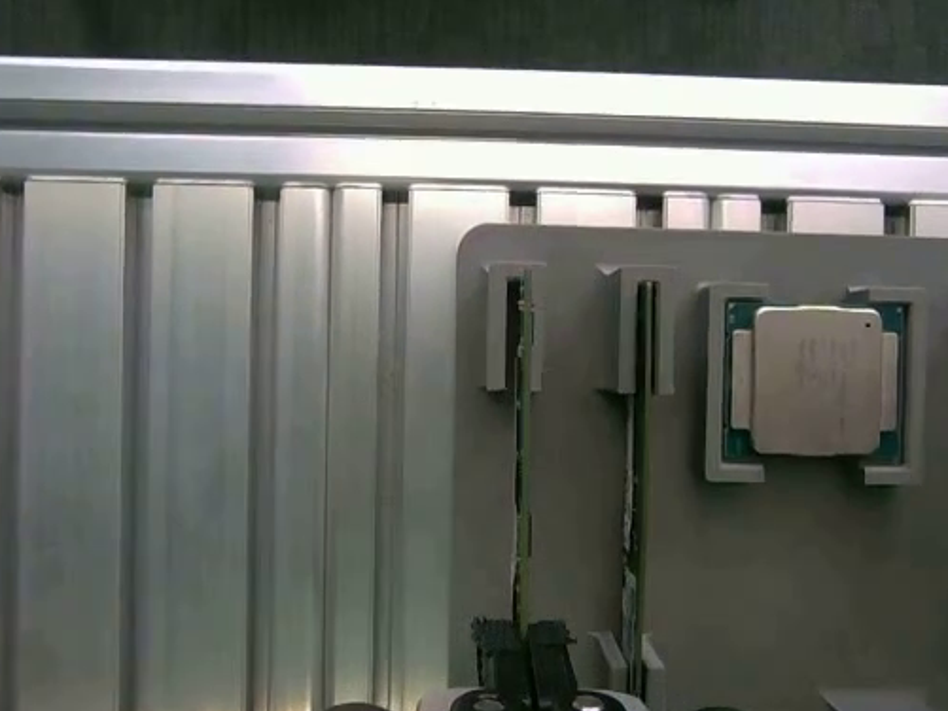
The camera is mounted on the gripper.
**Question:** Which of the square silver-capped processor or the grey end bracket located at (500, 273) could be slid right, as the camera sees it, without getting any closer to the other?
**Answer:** the square silver-capped processor

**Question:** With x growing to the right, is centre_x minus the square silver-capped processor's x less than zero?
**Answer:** yes

